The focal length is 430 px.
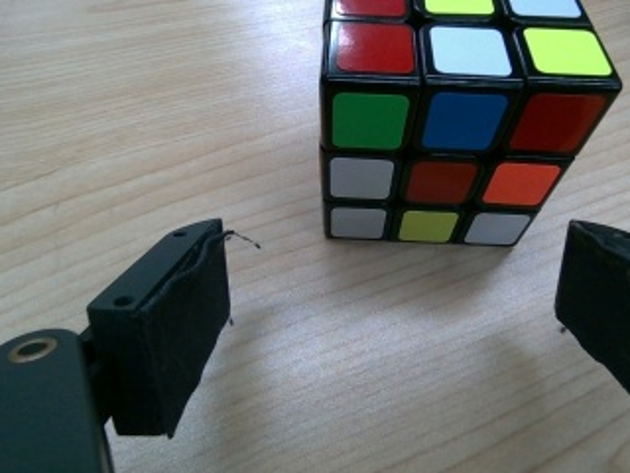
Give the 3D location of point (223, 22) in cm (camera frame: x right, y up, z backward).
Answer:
(-3.9, 9.1, -18.5)

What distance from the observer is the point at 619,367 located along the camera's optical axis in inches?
2.86

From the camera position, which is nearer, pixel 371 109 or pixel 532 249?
pixel 371 109

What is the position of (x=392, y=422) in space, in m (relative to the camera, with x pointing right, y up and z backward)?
(0.018, -0.043, -0.098)

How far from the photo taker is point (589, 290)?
0.08m

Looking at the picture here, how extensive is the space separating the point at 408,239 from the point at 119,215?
8.7cm

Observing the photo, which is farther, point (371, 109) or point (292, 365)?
point (292, 365)

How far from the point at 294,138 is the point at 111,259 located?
68mm

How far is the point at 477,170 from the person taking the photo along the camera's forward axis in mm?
90

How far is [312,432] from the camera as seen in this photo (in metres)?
0.10

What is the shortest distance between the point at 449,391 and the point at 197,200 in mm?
91

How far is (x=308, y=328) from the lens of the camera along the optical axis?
0.366ft

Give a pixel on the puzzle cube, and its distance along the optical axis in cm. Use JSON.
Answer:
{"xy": [461, 127], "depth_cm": 7.6}

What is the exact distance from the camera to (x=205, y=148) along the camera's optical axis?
14.7 centimetres

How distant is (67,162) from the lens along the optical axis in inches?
5.76

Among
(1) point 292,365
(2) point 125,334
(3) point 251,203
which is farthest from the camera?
(3) point 251,203

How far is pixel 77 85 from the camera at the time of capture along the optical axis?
167 millimetres

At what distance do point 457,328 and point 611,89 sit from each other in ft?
0.21
